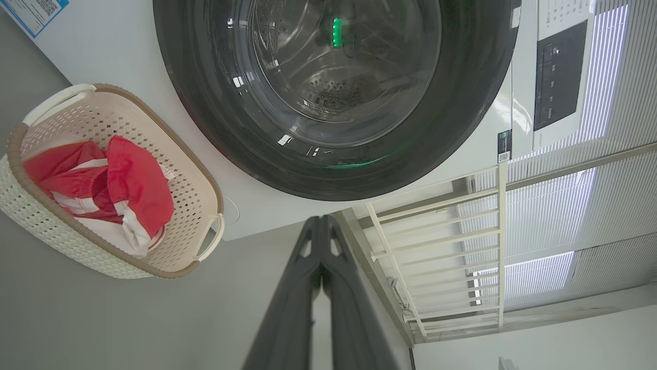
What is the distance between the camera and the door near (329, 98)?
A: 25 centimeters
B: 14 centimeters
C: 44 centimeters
C
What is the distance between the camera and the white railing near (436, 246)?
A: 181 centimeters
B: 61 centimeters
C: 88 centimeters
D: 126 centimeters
A
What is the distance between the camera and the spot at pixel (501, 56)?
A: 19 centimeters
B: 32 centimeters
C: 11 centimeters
B
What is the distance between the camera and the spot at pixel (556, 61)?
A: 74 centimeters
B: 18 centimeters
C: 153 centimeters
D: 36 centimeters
D
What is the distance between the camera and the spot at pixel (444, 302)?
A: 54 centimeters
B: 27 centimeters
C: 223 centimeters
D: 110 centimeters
C
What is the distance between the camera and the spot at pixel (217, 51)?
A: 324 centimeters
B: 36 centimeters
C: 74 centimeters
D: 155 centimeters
B
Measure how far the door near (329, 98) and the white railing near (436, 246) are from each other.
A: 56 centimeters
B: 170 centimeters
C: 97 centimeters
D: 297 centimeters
B
